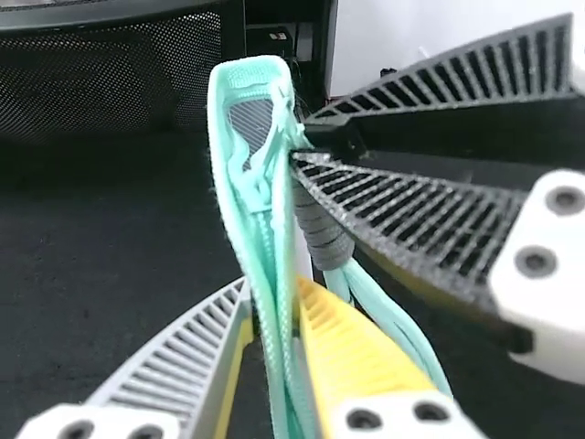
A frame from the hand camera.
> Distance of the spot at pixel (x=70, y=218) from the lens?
It's 40.3 centimeters away.
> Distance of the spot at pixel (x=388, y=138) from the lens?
It's 11.4 centimeters away.
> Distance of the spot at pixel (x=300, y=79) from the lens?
It's 190.1 centimeters away.
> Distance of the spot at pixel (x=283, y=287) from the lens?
It's 11.0 centimeters away.
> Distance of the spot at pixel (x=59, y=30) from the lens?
It's 43.1 centimeters away.
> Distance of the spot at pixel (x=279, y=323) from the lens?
It's 11.0 centimeters away.
